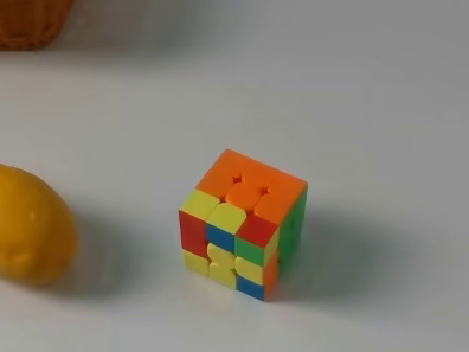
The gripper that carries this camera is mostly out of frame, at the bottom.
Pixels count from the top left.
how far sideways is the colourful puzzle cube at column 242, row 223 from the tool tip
2.4 centimeters to the right

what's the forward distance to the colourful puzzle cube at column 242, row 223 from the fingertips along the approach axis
24.1 centimeters

